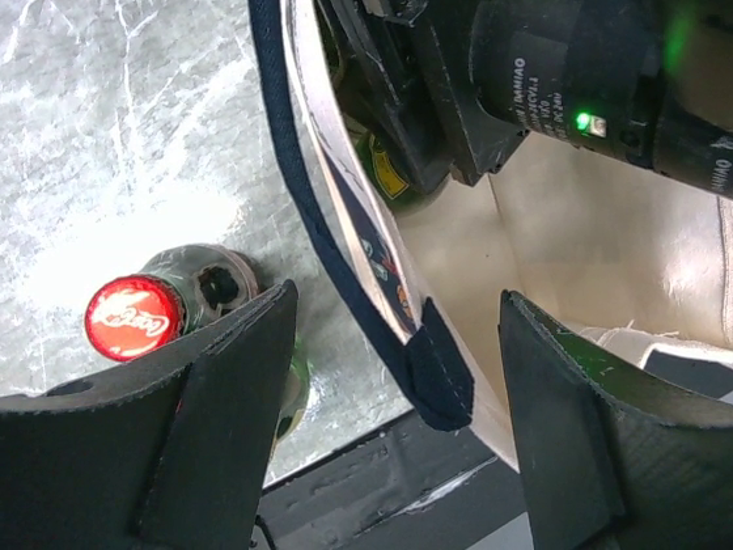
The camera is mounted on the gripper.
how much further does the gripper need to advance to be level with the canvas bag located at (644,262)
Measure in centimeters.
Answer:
9 centimeters
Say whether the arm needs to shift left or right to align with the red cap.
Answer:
left
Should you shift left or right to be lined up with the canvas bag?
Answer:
right
